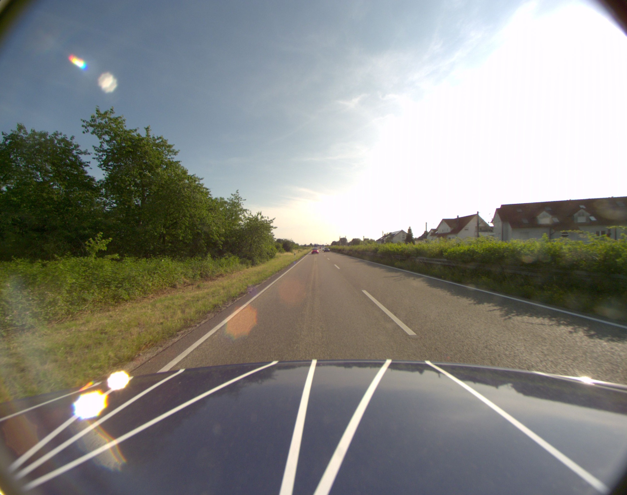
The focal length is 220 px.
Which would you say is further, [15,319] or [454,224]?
[454,224]

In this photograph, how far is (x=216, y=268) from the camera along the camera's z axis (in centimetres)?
1602

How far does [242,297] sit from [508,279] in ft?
29.9

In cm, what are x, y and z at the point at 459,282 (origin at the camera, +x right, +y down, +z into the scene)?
(574, 130, 873)

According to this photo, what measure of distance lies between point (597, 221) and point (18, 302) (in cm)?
6945

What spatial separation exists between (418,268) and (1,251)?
84.7ft

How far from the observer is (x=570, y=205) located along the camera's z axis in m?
44.7

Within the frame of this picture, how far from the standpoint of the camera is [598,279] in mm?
4876

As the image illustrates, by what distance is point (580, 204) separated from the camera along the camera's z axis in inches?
1739

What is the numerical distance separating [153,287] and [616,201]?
73489mm

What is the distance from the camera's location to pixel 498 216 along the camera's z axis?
164 ft

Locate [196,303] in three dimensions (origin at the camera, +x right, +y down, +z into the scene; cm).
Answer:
(-392, 176, 731)

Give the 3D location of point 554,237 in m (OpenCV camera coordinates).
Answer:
(46.12, -2.42, 42.28)

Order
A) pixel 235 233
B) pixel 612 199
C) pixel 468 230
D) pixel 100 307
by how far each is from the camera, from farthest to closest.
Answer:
pixel 468 230 → pixel 612 199 → pixel 235 233 → pixel 100 307

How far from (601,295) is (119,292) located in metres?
14.1

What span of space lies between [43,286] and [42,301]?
4.02ft

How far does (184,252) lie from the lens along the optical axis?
2086 cm

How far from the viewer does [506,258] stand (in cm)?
745

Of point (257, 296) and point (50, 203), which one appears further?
point (50, 203)

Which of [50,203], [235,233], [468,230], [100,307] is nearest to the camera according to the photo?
[100,307]

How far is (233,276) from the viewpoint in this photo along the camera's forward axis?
15273 mm

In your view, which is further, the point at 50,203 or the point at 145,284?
the point at 50,203

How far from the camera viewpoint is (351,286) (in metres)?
9.29
